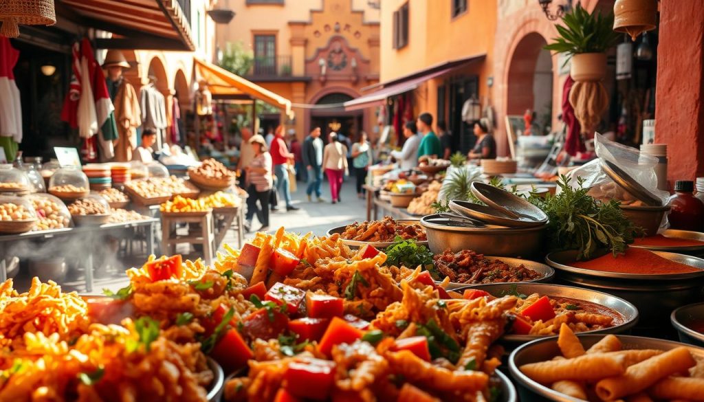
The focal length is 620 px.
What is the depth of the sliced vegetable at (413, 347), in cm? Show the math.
Edges: (393, 343), (430, 355)
Actual size ~ 8.8 cm
Size in pixels = sqrt((430 - 393)**2 + (355 - 343)**2) = 39 px
Depth = focal length * actual size / size in pixels = 620 * 8.8 / 39 = 139.9 cm
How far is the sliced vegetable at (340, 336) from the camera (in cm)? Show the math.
Edges: (345, 320), (325, 356)
Actual size ~ 9.8 cm
Size in pixels = sqrt((345 - 325)**2 + (356 - 320)**2) = 41 px
Depth = focal length * actual size / size in pixels = 620 * 9.8 / 41 = 148.2 cm
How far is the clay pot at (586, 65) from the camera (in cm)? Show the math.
Edges: (570, 67), (606, 67)
Actual size ~ 33.9 cm
Size in pixels = 606 - 570 = 36 px
Depth = focal length * actual size / size in pixels = 620 * 33.9 / 36 = 583.8 cm
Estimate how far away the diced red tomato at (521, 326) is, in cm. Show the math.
Edges: (511, 326), (532, 326)
Actual size ~ 6.0 cm
Size in pixels = 532 - 511 = 21 px
Depth = focal length * actual size / size in pixels = 620 * 6.0 / 21 = 177.1 cm
